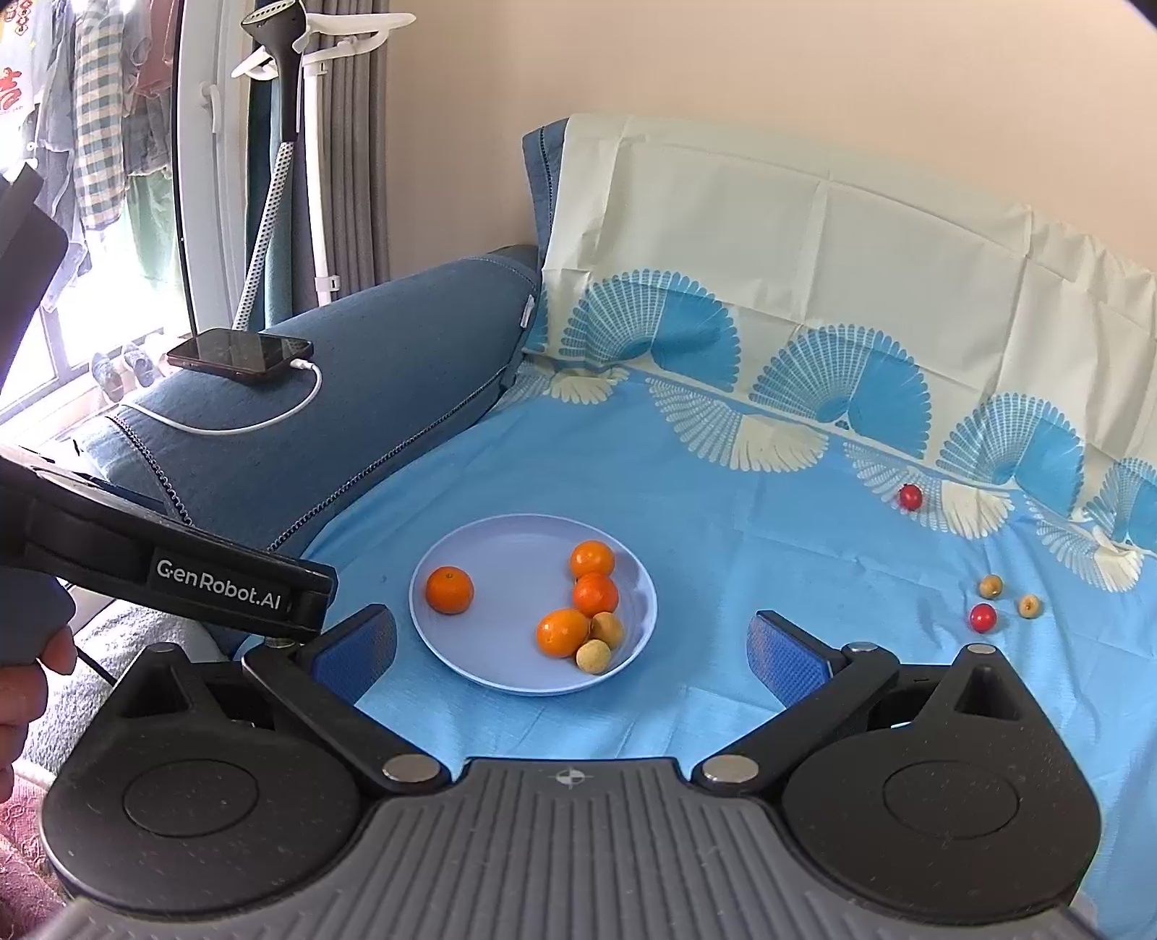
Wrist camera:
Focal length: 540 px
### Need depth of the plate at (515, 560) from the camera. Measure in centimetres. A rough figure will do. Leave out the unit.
47

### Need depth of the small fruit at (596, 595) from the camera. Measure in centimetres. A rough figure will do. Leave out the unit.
41

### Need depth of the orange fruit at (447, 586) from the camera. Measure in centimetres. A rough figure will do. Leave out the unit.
41

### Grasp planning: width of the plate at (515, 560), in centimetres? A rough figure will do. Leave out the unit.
19

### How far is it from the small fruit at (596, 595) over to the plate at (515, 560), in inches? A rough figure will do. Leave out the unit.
4

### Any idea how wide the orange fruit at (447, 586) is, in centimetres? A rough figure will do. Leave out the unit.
4

